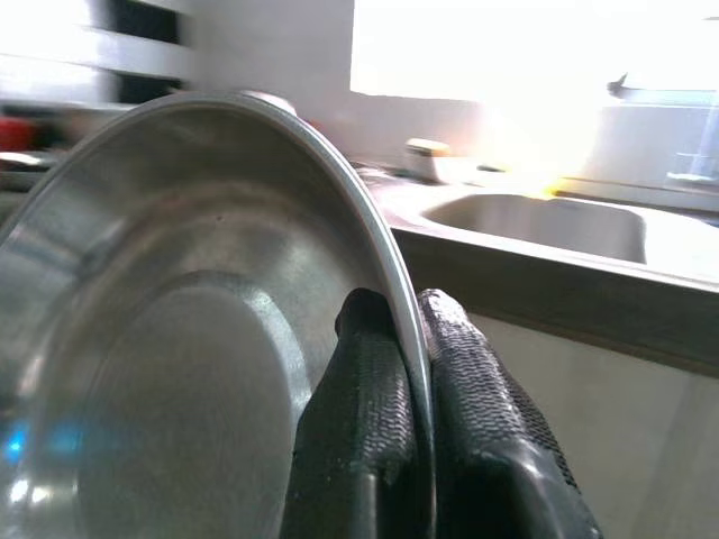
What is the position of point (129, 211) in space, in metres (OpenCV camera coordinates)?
(-0.081, -0.018, 0.161)

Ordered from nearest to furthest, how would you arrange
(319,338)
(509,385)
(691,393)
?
(509,385)
(319,338)
(691,393)

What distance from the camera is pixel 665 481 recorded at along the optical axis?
1.718ft

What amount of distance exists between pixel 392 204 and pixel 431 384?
2.272 ft

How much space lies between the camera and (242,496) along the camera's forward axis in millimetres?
122

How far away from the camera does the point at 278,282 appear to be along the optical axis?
140 mm

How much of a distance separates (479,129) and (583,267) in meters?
0.641

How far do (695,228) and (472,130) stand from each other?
0.487 meters

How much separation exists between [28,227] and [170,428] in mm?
83

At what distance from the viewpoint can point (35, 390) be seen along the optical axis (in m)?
0.162

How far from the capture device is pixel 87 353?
16.7cm

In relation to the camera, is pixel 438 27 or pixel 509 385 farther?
pixel 438 27

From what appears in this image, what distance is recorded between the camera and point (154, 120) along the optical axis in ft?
0.424

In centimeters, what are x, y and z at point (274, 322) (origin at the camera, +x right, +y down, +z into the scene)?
(-2.5, 1.8, 13.6)

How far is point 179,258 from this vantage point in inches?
6.36

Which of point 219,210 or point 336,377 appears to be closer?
point 336,377

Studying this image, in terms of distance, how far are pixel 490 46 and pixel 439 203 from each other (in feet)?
1.564

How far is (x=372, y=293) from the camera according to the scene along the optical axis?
0.089 meters

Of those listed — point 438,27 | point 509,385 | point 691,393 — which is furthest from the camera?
point 438,27

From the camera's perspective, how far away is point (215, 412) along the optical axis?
13.4 centimetres

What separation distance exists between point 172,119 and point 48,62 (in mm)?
1242

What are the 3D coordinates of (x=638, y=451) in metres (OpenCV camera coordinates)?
(0.325, 0.220, 0.530)

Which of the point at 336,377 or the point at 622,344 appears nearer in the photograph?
the point at 336,377
